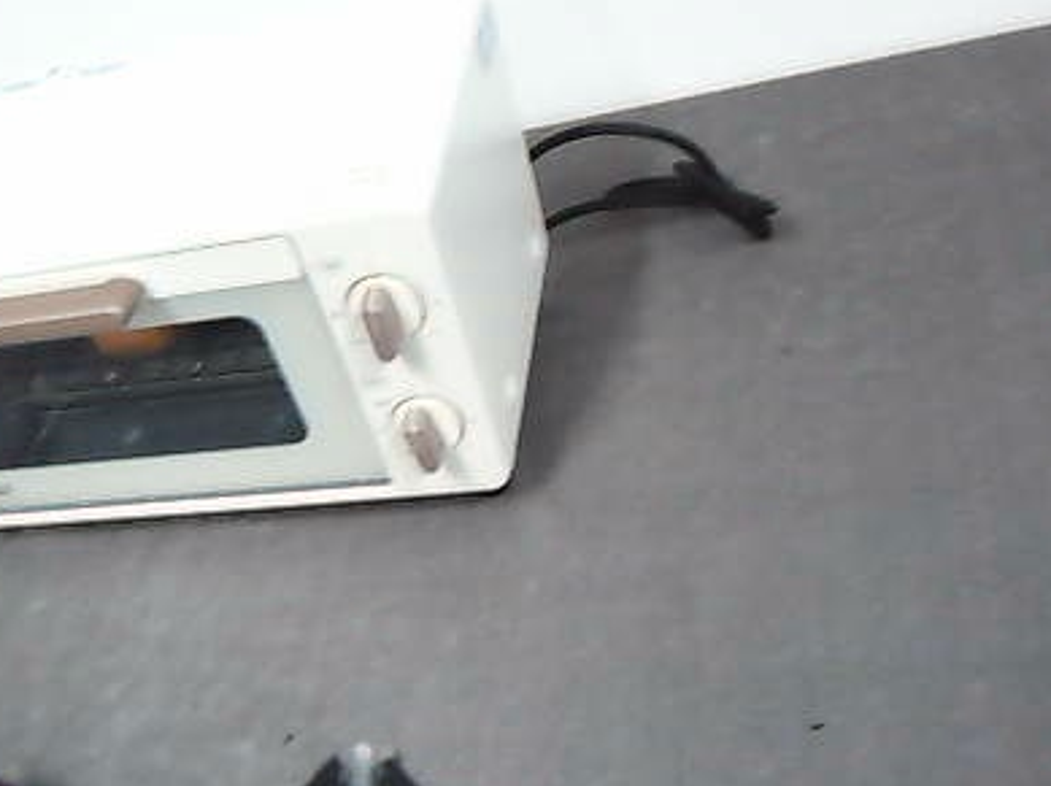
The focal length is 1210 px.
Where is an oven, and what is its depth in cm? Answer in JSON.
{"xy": [193, 284], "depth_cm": 56.3}
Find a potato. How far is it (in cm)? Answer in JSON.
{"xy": [128, 341], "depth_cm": 60.2}
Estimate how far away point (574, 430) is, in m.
0.685
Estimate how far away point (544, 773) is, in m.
0.551
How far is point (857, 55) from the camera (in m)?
0.829
